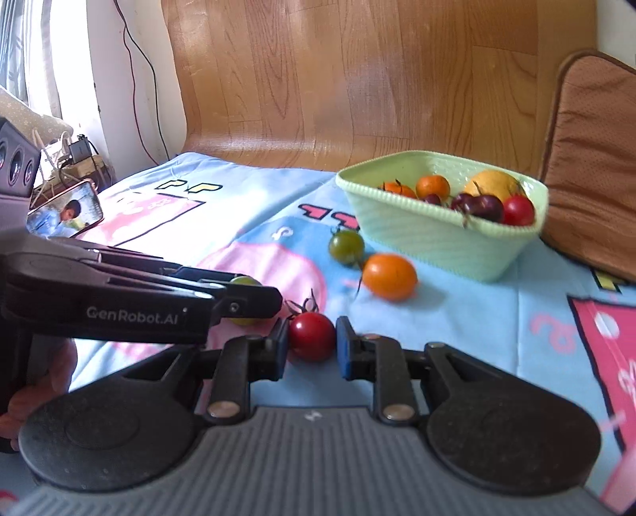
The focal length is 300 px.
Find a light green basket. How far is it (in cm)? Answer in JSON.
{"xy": [425, 232], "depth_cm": 19.6}
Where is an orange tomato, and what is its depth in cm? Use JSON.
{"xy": [389, 276], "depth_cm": 17.7}
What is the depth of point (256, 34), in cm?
39.3
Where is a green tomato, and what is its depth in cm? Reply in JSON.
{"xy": [345, 244], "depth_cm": 21.4}
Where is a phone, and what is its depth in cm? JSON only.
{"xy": [74, 210], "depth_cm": 32.3}
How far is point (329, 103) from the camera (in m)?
0.411
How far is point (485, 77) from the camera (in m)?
0.273
